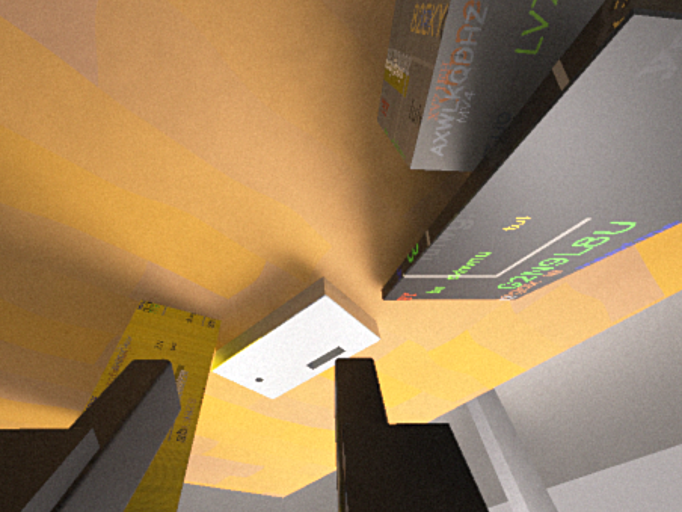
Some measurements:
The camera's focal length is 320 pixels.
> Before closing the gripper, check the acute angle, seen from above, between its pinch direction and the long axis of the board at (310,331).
40 degrees
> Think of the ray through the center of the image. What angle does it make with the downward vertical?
38 degrees
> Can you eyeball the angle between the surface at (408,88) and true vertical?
0 degrees
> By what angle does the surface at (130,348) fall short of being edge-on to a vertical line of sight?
0 degrees
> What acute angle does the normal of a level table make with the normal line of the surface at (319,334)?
0 degrees
